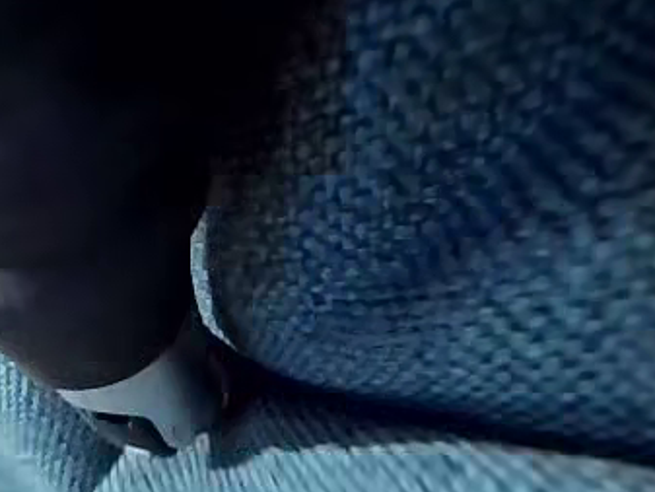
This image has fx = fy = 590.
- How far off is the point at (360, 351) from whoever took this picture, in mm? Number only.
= 73
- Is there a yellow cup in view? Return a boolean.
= false
